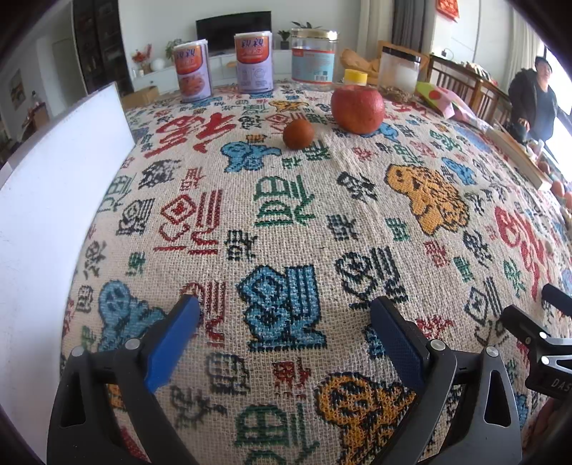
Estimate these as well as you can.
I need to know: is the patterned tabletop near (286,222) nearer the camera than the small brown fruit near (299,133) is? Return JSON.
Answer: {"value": true}
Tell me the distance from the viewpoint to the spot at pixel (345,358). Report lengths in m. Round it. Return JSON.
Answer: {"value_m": 0.10}
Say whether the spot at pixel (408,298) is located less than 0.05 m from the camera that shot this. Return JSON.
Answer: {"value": false}
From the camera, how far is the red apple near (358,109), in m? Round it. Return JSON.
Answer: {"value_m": 0.20}
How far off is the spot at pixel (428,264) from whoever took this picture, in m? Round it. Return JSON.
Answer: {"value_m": 0.13}
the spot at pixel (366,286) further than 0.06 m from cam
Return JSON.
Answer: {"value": true}
